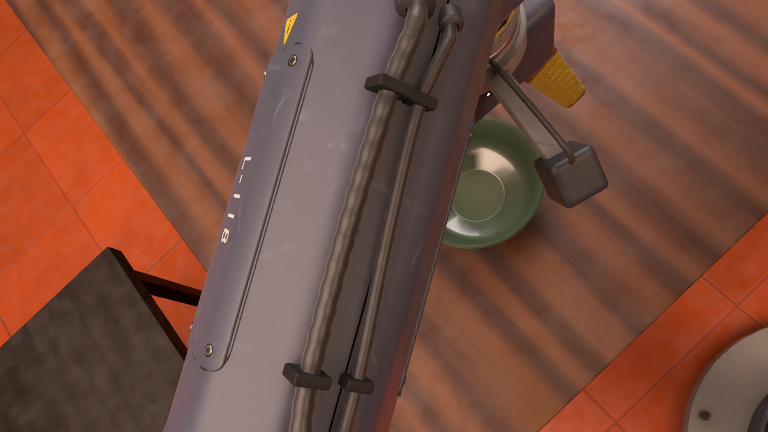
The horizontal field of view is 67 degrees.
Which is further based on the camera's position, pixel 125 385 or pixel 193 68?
pixel 125 385

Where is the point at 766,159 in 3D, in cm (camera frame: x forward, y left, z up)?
(58.6, -38.8, 5.7)

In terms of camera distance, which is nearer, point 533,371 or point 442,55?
point 442,55

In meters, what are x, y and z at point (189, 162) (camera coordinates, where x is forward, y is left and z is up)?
(0.764, 0.257, 0.071)

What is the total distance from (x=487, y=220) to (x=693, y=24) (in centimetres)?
32.0

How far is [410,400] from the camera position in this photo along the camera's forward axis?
60.6cm

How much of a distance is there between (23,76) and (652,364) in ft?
6.915

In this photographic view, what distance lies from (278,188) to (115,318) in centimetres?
100.0

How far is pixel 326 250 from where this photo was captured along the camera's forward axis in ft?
0.571

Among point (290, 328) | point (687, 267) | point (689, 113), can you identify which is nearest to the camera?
point (290, 328)

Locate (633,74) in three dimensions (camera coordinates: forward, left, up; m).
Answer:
(0.646, -0.279, 0.158)

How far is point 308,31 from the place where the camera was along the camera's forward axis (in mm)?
185

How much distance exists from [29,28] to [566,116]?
833 millimetres

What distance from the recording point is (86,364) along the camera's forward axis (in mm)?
1037

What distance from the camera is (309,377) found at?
164 millimetres

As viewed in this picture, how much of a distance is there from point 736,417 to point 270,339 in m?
1.257

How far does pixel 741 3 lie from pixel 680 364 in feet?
2.755

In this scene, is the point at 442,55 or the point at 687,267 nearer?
the point at 442,55

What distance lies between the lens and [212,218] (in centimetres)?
73.0

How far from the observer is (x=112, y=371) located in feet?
3.347

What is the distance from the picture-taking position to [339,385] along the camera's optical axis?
17.8cm

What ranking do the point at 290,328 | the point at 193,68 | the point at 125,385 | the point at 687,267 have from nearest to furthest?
1. the point at 290,328
2. the point at 687,267
3. the point at 193,68
4. the point at 125,385

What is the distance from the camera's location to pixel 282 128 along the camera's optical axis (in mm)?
182
